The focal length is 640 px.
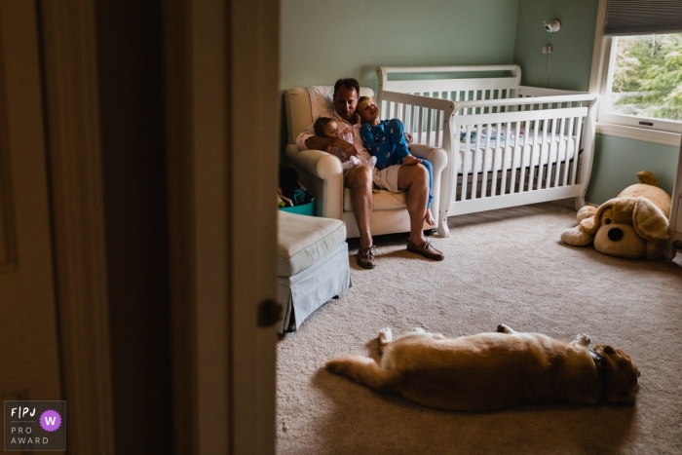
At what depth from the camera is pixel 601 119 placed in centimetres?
469

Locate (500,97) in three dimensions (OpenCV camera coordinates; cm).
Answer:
(131, -106, 522)

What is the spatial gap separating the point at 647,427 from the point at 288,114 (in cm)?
280

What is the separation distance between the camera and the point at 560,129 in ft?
14.8

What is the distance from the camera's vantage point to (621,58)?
4555mm

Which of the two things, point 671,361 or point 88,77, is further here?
point 671,361

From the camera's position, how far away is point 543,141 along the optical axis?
434 cm

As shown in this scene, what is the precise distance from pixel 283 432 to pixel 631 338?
62.5 inches

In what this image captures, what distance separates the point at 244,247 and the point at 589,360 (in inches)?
61.8

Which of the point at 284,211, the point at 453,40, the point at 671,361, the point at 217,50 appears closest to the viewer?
the point at 217,50

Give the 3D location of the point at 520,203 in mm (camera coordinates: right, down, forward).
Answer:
(1249, -169, 4418)

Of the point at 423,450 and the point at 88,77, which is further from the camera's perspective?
the point at 423,450

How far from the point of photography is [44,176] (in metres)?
0.85

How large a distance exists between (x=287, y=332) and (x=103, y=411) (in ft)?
5.64

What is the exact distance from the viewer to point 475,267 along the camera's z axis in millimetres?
3502

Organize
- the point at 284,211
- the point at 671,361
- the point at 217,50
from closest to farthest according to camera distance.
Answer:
the point at 217,50, the point at 671,361, the point at 284,211

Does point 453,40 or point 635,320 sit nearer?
point 635,320

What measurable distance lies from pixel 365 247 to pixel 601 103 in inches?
92.9

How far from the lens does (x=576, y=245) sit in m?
3.95

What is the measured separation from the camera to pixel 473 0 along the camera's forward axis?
16.2 ft

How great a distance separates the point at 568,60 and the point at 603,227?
1.64 m

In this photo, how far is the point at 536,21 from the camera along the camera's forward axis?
16.7 feet

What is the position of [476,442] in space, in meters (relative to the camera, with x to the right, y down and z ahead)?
(0.42, 0.66, 1.94)
